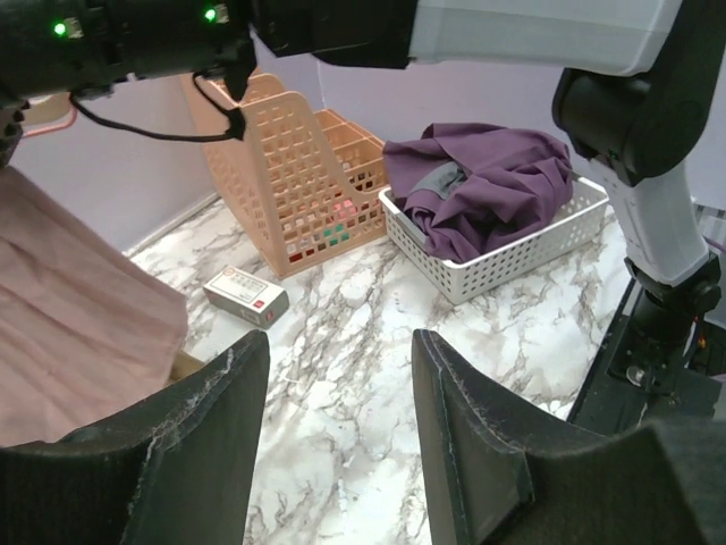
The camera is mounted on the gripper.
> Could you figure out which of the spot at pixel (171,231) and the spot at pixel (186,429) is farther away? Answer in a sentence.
Ranking the spot at pixel (171,231) and the spot at pixel (186,429) by depth, the farther comes out as the spot at pixel (171,231).
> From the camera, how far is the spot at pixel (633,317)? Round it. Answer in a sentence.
The scene depth at the spot at pixel (633,317) is 62 centimeters.
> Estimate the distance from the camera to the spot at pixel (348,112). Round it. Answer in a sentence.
The picture puts the spot at pixel (348,112) at a depth of 114 centimeters.
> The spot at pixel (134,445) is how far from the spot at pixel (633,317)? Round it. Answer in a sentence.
The estimated distance from the spot at pixel (134,445) to the spot at pixel (633,317) is 67 centimeters.
